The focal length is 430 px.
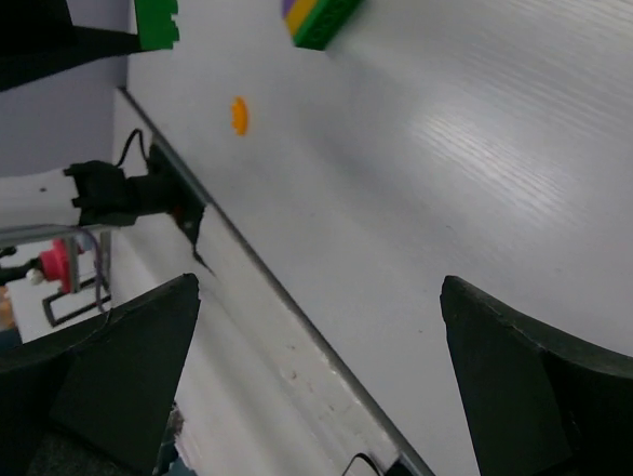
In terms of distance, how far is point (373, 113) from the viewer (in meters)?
0.346

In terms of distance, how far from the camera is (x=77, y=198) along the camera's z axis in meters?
0.562

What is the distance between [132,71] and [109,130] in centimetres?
16.6

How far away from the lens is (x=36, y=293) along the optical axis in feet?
7.292

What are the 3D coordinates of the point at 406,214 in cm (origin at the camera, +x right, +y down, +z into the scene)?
(7.3, -1.9, 33.9)

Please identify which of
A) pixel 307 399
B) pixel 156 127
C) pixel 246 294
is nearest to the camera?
pixel 307 399

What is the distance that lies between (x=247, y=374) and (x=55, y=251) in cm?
111.8

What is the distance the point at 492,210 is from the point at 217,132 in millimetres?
390

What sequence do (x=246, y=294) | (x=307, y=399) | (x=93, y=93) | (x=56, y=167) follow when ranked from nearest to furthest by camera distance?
(x=307, y=399)
(x=246, y=294)
(x=93, y=93)
(x=56, y=167)

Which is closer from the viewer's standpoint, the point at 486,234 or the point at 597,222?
the point at 597,222

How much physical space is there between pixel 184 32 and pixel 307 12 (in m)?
0.313

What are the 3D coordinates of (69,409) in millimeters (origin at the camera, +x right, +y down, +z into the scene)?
(-46, 32, 81)

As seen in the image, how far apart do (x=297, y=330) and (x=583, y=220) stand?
0.324 m

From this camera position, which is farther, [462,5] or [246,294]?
[246,294]

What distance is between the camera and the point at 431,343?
13.47 inches

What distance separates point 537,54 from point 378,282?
215 mm

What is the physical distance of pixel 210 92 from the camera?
1.820 ft

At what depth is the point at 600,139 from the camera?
0.223m

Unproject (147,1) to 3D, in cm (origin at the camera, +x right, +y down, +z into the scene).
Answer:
(-10.2, -14.3, 25.6)

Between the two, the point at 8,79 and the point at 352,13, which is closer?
the point at 8,79

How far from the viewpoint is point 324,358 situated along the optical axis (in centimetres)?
45.4

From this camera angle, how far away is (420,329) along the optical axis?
1.141 ft

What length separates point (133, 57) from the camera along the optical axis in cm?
75.1
